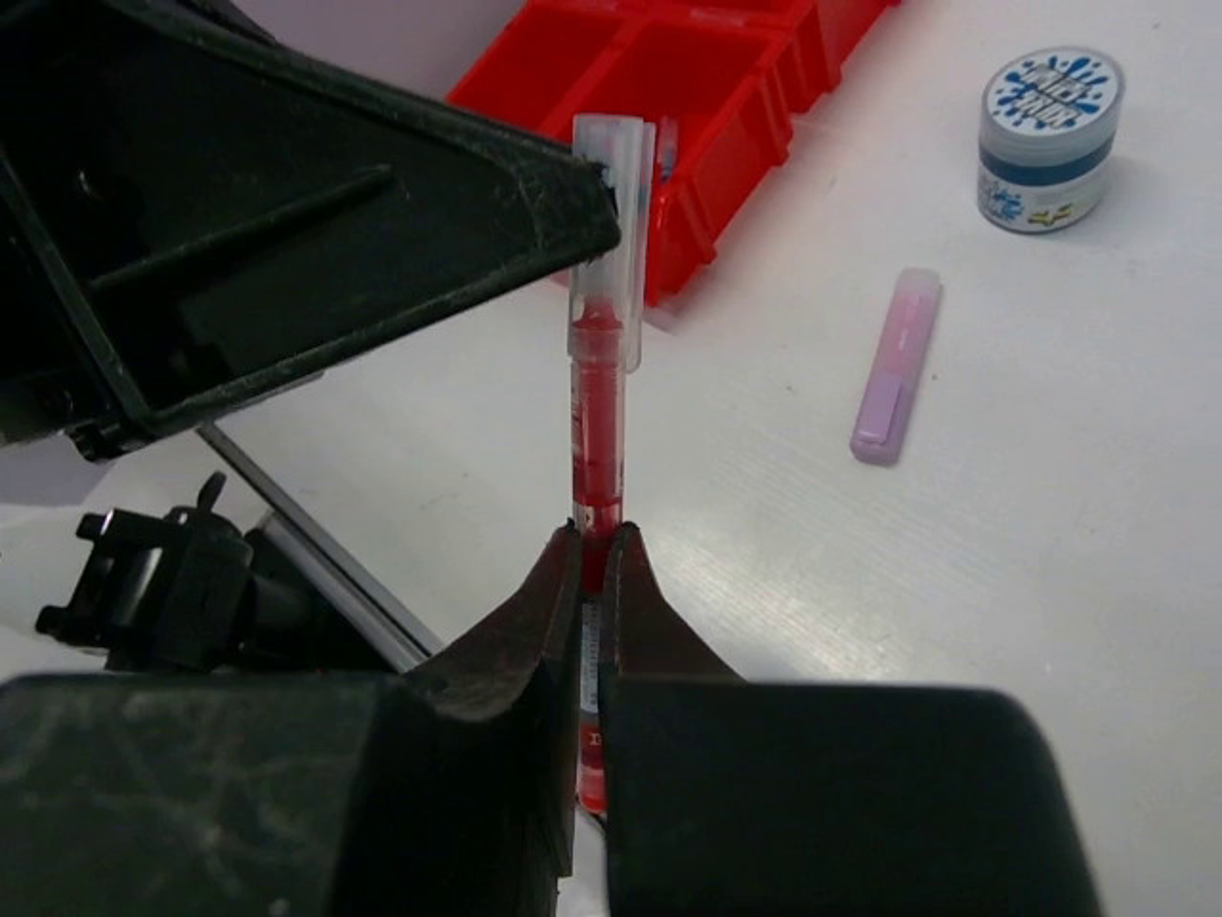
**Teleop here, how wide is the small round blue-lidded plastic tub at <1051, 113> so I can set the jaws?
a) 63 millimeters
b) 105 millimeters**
a

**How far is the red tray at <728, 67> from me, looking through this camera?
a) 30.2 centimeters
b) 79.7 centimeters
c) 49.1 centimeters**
c

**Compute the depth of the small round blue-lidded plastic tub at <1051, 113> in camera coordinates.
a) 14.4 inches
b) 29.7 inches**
a

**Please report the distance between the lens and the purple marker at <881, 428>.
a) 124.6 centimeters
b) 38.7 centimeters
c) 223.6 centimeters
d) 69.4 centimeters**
b

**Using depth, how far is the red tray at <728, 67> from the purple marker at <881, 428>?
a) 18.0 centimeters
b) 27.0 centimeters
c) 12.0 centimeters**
b

